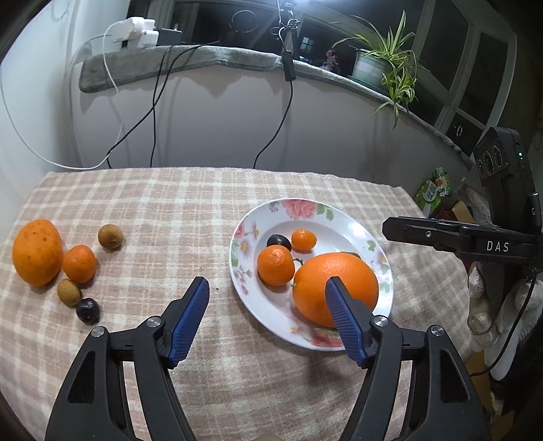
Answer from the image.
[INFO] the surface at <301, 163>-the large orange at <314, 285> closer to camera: the large orange at <314, 285>
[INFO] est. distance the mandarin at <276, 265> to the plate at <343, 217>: 12.9 centimeters
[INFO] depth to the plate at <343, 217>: 25.7 centimeters
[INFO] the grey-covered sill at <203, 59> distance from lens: 28.5 centimeters
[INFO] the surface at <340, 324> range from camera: 8.8 centimeters
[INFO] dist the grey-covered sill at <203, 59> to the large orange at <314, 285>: 41.2 centimeters
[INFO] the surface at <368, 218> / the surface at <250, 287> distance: 24.9 centimeters
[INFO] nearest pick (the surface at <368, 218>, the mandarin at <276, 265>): the mandarin at <276, 265>
